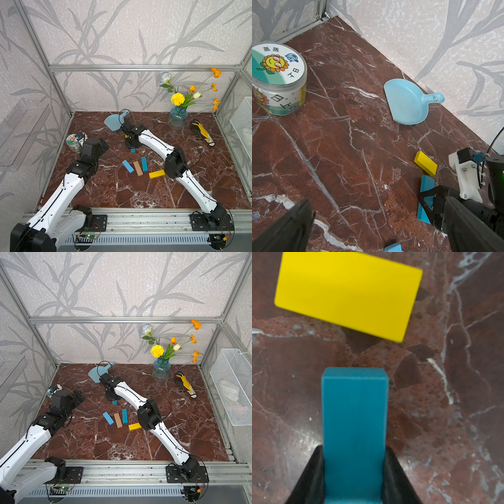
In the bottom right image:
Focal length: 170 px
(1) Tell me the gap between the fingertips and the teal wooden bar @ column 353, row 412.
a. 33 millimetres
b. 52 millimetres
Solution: a
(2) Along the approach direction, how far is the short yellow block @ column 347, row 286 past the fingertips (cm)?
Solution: 1.5 centimetres.
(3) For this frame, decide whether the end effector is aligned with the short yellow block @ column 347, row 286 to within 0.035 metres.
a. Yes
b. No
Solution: b
